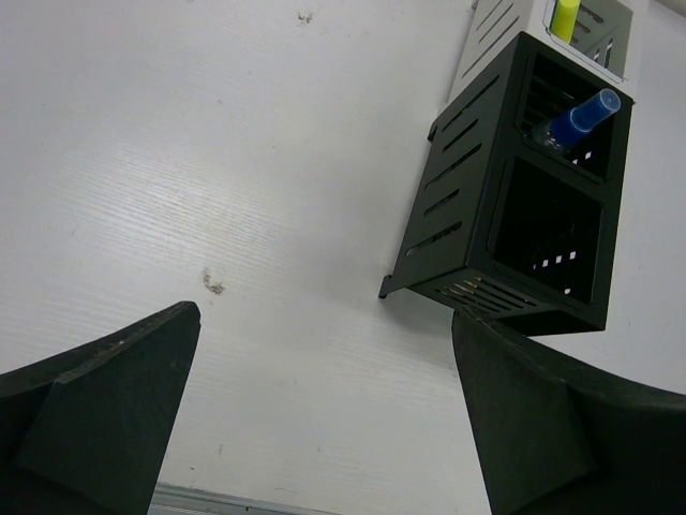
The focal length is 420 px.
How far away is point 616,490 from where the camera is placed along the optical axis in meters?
0.065

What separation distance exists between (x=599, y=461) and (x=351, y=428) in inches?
10.96

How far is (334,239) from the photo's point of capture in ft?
1.171

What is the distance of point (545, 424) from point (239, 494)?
0.889 ft

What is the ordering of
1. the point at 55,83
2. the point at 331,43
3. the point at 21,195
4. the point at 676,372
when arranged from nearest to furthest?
the point at 21,195
the point at 55,83
the point at 331,43
the point at 676,372

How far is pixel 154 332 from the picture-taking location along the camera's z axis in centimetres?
11.4

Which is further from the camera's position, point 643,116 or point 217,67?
point 643,116

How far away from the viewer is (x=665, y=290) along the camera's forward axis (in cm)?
45.6

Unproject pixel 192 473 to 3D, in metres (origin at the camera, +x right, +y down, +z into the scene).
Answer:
(-0.101, 0.145, 0.288)

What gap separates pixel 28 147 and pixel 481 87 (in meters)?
0.343

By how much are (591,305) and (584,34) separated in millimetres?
263

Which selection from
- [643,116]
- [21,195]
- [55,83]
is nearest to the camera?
[21,195]

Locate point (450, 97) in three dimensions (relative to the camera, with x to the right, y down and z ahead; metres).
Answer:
(0.108, -0.161, 0.402)

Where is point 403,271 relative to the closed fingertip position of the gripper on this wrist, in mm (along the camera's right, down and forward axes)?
(55, -11, 173)

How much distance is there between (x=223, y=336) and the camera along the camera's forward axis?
0.314 metres

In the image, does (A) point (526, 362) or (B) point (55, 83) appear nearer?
(A) point (526, 362)

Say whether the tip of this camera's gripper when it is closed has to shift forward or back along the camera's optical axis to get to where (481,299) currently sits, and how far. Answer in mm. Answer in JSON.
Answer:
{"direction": "forward", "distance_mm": 149}

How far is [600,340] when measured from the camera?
1.364 ft

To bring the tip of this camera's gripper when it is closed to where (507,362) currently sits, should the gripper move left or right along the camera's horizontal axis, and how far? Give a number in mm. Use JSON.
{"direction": "right", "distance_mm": 46}

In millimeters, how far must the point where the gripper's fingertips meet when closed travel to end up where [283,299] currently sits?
188

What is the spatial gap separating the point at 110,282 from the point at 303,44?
272mm

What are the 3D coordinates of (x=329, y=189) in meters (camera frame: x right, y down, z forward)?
(-0.008, -0.065, 0.366)

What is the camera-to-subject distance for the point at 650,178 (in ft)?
1.606

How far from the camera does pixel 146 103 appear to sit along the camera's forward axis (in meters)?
0.336

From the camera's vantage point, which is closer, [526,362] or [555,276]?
[526,362]

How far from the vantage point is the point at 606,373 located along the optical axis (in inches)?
3.46

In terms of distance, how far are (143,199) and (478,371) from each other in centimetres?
28.5
